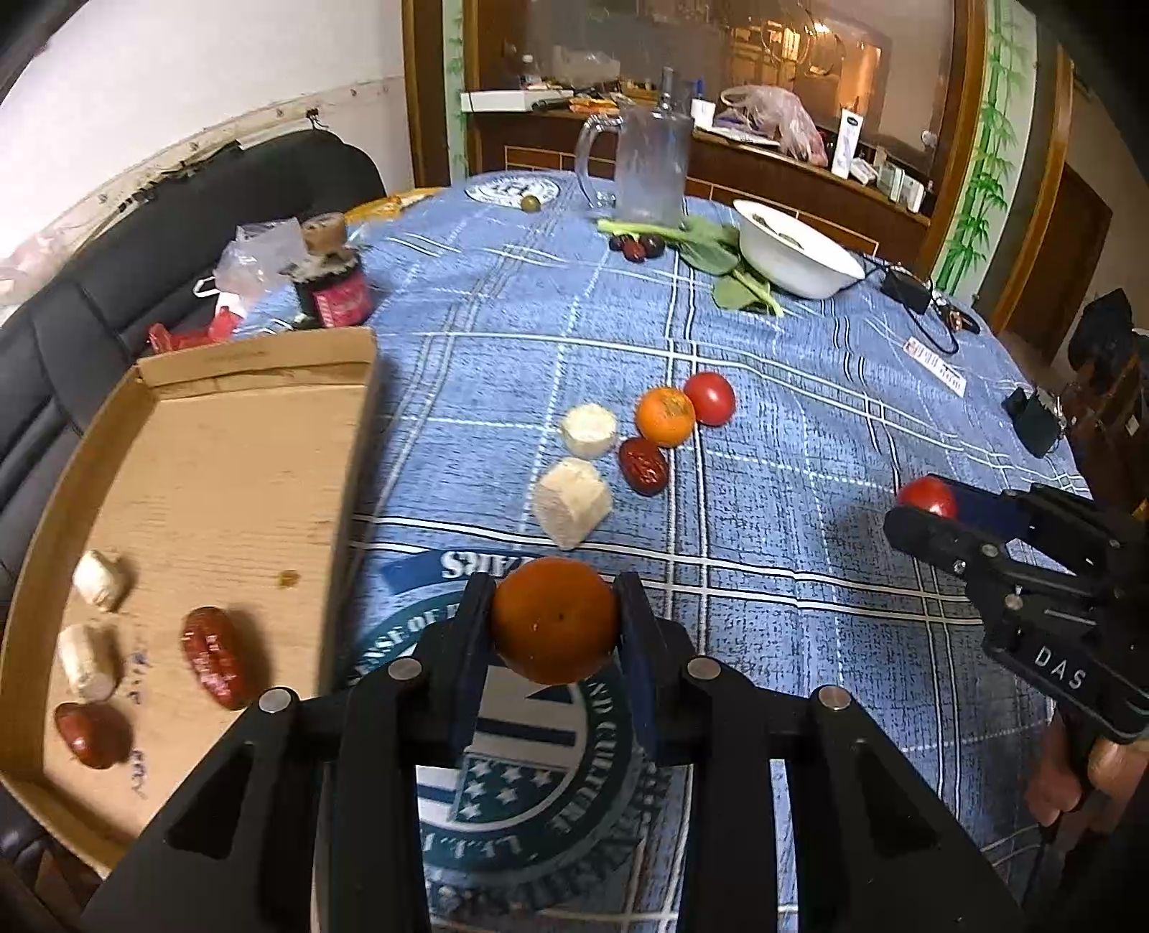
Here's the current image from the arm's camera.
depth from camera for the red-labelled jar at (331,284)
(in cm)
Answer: 26.9 cm.
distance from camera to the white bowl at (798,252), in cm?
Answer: 31.2 cm.
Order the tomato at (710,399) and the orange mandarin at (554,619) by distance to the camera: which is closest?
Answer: The orange mandarin.
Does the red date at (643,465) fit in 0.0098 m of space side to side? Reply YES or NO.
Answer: NO.
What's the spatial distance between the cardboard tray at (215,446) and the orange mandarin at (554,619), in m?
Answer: 0.240 m.
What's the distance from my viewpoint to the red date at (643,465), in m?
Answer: 0.207 m.
